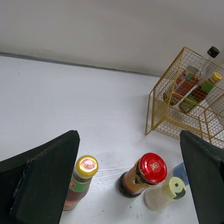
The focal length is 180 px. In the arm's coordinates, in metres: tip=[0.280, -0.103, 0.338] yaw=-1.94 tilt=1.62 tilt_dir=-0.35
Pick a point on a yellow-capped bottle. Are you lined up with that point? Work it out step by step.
Yellow-capped bottle: at (81, 184)
Where the gripper would land if it went straight down: (63, 219)
Offset right in the image ~ -0.002 m
Offset up in the image ~ 0.022 m
Image right, in the arm's axes = (cos(yaw), sin(yaw)) = (cos(-1.94), sin(-1.94)) = (-0.361, -0.933)
Image up, in the arm's axes = (-sin(yaw), cos(yaw)) = (0.933, -0.361)
Move = offset right * image right + offset up * image up = -0.002 * (-0.361, -0.933) + 0.022 * (0.933, -0.361) = (0.021, -0.006) m
Goal = tip + move = (0.280, -0.103) + (0.021, -0.006) = (0.301, -0.109) m
Length of the move = sqrt(0.021**2 + (-0.006)**2) = 0.022 m
Lined up (within 0.02 m)? 0.022 >= 0.02, so no
